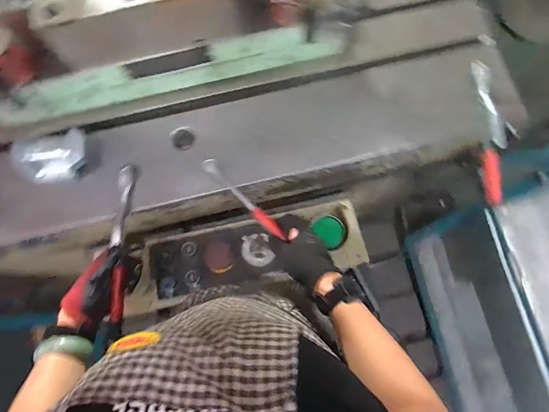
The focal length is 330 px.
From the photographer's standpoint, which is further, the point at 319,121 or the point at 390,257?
the point at 390,257

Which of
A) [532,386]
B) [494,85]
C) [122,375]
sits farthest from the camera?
[532,386]

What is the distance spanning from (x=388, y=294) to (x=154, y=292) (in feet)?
3.396

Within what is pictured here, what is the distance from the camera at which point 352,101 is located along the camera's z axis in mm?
643

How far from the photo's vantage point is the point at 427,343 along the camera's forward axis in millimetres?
1313

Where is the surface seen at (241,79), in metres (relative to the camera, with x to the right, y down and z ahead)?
(-0.062, -0.239, 0.620)

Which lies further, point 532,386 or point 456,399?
point 456,399

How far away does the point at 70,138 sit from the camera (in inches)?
21.67

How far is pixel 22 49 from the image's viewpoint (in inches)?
19.07

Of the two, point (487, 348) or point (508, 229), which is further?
point (487, 348)

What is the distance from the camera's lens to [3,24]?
1.518 feet

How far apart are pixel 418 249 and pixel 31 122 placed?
1.316 m

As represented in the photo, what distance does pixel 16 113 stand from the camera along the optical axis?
558 mm

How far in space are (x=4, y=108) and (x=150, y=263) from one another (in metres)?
0.357

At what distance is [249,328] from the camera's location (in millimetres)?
296

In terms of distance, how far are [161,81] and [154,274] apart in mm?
364

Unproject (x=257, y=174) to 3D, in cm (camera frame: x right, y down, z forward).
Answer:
(-3.3, -6.2, 64.2)

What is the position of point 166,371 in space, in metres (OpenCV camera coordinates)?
(-0.084, 0.129, 0.256)

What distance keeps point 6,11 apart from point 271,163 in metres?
0.460

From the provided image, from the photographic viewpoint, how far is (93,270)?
1.625 feet

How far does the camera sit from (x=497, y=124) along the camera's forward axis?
56.3 cm

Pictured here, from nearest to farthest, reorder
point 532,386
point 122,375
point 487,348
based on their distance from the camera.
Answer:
point 122,375
point 532,386
point 487,348

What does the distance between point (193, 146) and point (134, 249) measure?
0.696ft
